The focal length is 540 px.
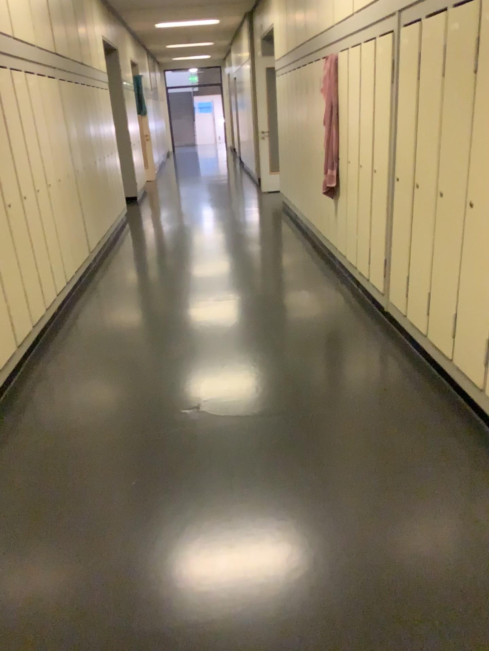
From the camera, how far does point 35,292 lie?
3.54 metres

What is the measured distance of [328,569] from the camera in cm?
176

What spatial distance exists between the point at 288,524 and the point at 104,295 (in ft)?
10.1

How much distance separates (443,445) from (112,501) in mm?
1422

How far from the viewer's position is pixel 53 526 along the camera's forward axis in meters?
2.04

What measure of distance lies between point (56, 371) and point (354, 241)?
2367 millimetres

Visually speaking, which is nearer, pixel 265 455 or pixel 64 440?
pixel 265 455

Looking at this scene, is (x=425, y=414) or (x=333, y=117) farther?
(x=333, y=117)

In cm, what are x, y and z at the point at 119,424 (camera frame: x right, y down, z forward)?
(-62, 53, 267)

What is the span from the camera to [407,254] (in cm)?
308

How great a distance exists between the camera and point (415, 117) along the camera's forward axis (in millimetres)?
2791

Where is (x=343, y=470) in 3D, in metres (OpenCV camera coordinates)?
(0.42, 0.63, 2.23)

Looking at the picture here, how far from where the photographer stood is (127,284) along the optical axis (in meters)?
4.77

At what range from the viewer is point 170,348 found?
11.4 ft

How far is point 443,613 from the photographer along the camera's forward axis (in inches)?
62.3

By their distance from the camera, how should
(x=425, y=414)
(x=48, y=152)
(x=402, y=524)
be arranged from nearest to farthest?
(x=402, y=524)
(x=425, y=414)
(x=48, y=152)

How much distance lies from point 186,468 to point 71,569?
625 mm

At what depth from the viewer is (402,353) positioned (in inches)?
124

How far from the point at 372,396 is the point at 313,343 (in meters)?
0.71

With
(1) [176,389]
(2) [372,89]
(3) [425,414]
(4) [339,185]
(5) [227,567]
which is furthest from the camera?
(4) [339,185]

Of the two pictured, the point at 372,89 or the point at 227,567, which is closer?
the point at 227,567

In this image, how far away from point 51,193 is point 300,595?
3412 millimetres

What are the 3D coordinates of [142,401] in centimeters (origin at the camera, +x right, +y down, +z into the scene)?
(-54, 45, 287)
